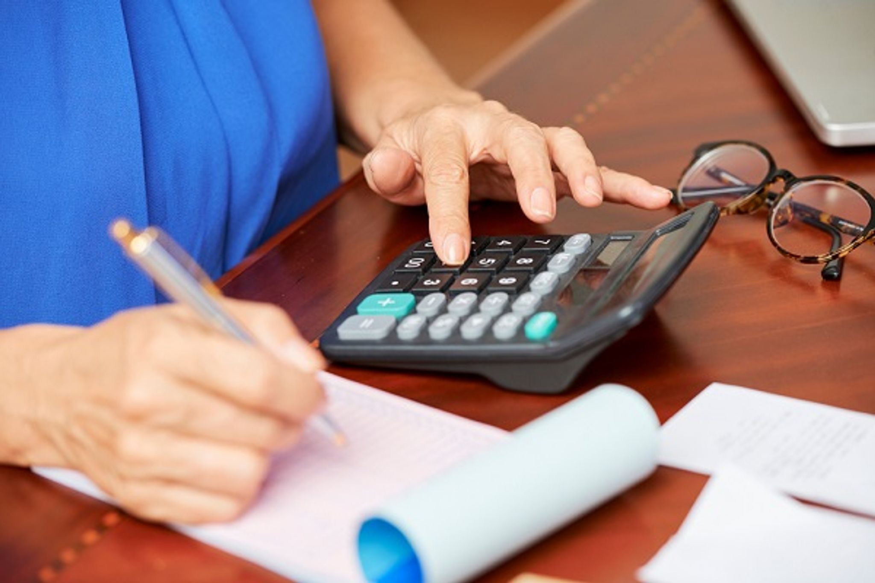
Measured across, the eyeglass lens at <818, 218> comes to 4.9 centimetres.
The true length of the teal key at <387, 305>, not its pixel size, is 2.7 centimetres.
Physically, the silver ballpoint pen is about 11.7 centimetres in length.
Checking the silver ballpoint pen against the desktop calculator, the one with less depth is the silver ballpoint pen.
